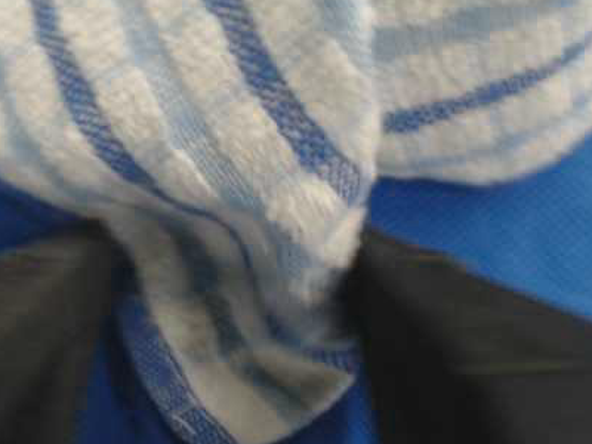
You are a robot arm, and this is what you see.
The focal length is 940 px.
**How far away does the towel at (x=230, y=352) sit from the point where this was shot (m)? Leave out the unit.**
0.144

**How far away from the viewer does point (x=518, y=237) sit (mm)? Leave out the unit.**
158

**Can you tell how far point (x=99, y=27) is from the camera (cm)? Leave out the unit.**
12.7

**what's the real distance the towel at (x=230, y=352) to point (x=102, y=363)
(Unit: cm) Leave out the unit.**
2.1

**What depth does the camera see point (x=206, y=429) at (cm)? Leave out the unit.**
14.0

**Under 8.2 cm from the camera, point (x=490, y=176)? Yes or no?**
No.

